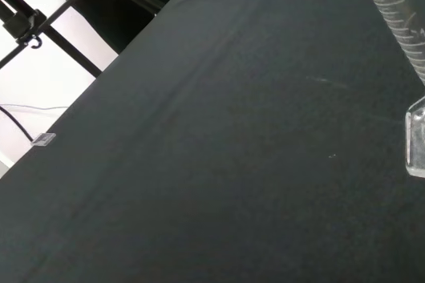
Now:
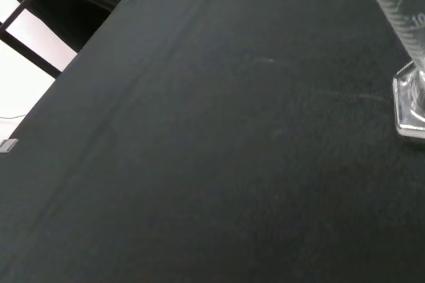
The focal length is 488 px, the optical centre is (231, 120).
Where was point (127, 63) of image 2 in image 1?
[171, 68]
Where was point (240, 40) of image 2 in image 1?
[290, 54]
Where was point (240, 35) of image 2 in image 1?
[290, 49]
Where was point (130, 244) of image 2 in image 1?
[166, 255]
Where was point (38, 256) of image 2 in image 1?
[70, 256]
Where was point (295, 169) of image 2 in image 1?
[348, 196]
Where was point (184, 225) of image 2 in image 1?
[224, 242]
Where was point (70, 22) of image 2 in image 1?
[111, 21]
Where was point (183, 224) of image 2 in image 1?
[223, 241]
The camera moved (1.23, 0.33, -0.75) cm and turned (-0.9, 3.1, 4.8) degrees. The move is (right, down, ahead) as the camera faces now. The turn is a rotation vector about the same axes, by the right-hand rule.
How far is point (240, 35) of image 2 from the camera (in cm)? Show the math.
Same point in image 1: (290, 49)
Lens distortion: small
Without the rotation = (290, 49) rotated by (0.9, -3.1, -4.8) degrees = (257, 38)
Shift in x = 257 − 240 = 17 px
Pixels from centre = 257 − 231 = 26 px
Depth = (focal length × move right − pixels from centre × move ahead) / shift = (488 × 1.23 − 26 × (-0.75)) / 17 = (600.24 − (-19.5)) / 17 = 619.74 / 17 = 36.5 cm
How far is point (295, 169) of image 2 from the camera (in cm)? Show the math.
Same point in image 1: (348, 196)
Lens distortion: small
Without the rotation = (348, 196) rotated by (0.9, -3.1, -4.8) degrees = (326, 179)
Shift in x = 326 − 295 = 31 px
Pixels from centre = 326 − 231 = 95 px
Depth = (focal length × move right − pixels from centre × move ahead) / shift = (488 × 1.23 − 95 × (-0.75)) / 31 = (600.24 − (-71.25)) / 31 = 671.49 / 31 = 21.7 cm
